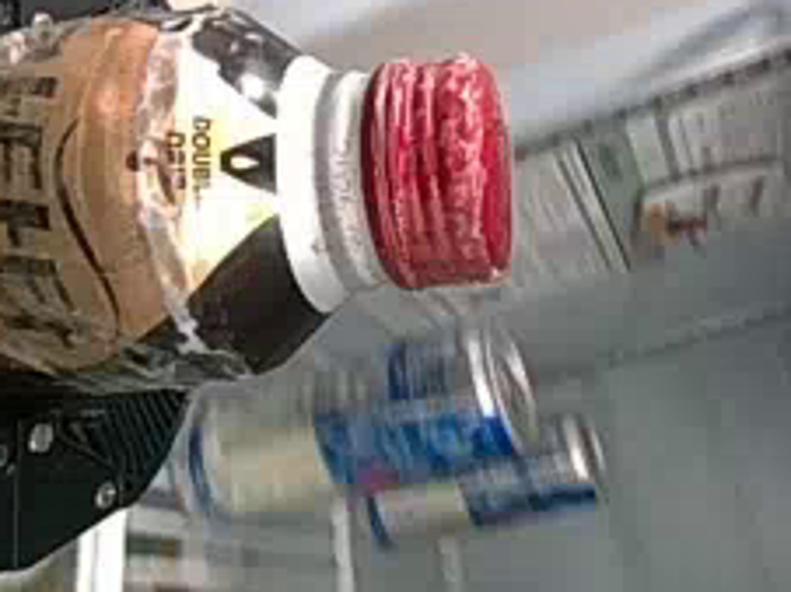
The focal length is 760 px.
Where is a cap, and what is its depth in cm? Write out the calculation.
Location: (439, 169)
Edge pixels: (435, 64), (435, 285)
Apparent span = 285 − 64 = 221 px
Real span ≈ 3.4 cm
Distance = focal length × real span ÷ apparent span = 760 × 3.4 ÷ 221 = 11.7 cm
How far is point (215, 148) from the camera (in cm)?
11.2
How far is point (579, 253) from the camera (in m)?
0.400
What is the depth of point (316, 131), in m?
0.116
